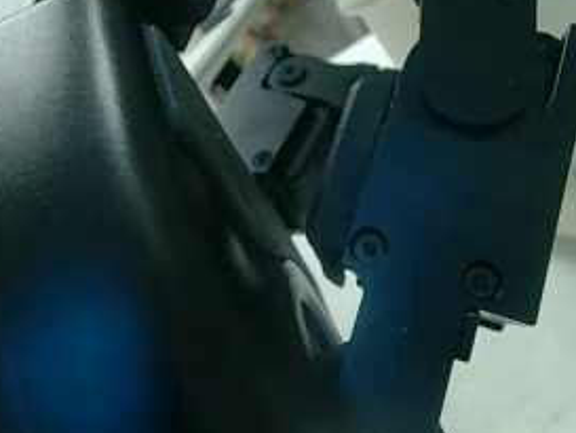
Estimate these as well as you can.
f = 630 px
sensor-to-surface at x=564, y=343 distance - 180 millimetres
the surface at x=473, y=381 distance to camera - 193 millimetres
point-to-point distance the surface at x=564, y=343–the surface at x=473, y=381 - 30 millimetres
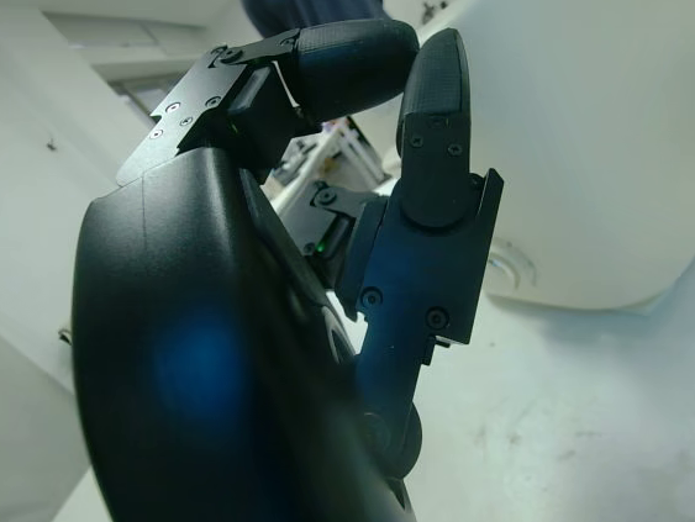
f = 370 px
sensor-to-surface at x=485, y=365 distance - 192 millimetres
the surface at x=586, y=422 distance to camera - 141 millimetres
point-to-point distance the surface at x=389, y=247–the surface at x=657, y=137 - 125 millimetres
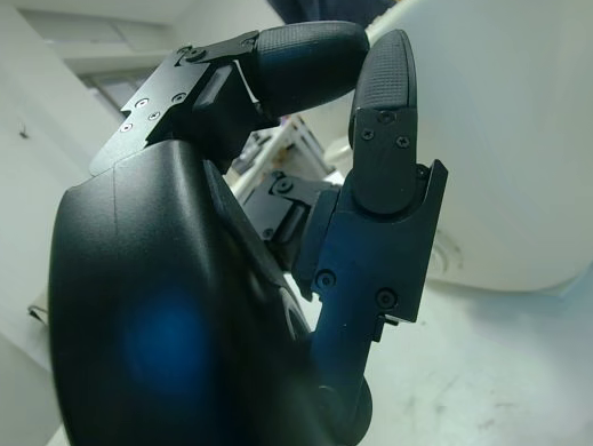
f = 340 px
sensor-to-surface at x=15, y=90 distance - 1593 millimetres
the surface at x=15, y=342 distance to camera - 1178 millimetres
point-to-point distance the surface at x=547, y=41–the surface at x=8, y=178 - 1803 millimetres
